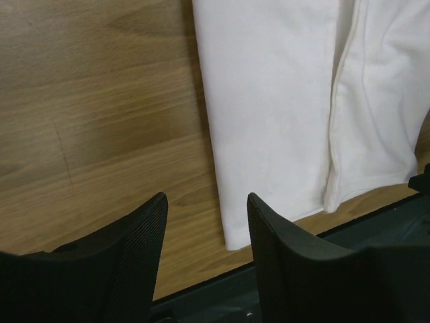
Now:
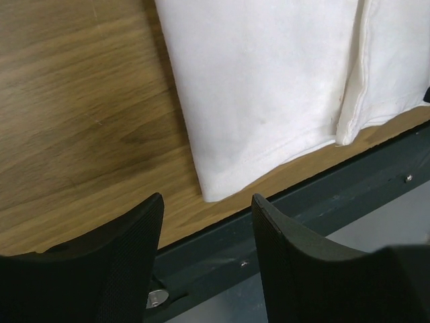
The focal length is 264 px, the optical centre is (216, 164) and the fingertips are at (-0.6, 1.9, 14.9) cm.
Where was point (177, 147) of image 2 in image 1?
[207, 209]
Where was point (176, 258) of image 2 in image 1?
[192, 300]
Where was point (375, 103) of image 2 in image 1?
[349, 183]
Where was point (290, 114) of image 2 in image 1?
[290, 187]
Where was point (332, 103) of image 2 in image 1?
[320, 181]
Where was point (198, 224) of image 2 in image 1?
[214, 271]
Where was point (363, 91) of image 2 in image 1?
[337, 176]
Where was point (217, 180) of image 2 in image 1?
[236, 231]
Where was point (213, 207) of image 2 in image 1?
[227, 257]
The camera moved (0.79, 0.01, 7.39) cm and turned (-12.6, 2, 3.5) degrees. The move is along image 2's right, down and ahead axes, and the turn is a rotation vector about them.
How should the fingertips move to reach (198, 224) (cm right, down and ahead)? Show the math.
Same point in image 1: (214, 271)
Lens distortion: small, but the parallax is too slight for a reliable depth
Estimated depth ~ 22.1 cm
Right of the camera = (x - centre x) * depth / focal length = (198 - 216) * 22.1 / 264 = -1.5 cm
Down from the camera = (y - centre y) * depth / focal length = (224 - 164) * 22.1 / 264 = 5.0 cm
From the fingertips = (right, down, depth) - fingertips = (-1.5, 5.0, 22.1) - (-0.6, 1.9, 14.9) = (-0.9, 3.1, 7.2) cm
If I closed now, would that point be between the fingertips? no
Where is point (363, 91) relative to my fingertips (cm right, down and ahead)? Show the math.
Same point in image 1: (337, 176)
Lens distortion: small
With the camera's turn undone = (337, 176) rotated by (12.6, -2, -3.5) degrees = (327, 111)
Shift in x = 327 - 363 = -36 px
Pixels from centre = 327 - 216 = 111 px
Depth = (focal length * move right - pixels from centre * move ahead) / shift = (264 * 0.79 - 111 * 7.39) / (-36) = (208.56 - 820.29) / (-36) = -611.73 / (-36) = 17.0 cm
Right of the camera ~ 9.6 cm
Down from the camera ~ -4.8 cm
From the fingertips = (right, down, depth) - fingertips = (9.6, -4.8, 17.0) - (-0.6, 1.9, 14.9) = (10.2, -6.7, 2.1) cm
If I closed now, would that point be between the fingertips? no
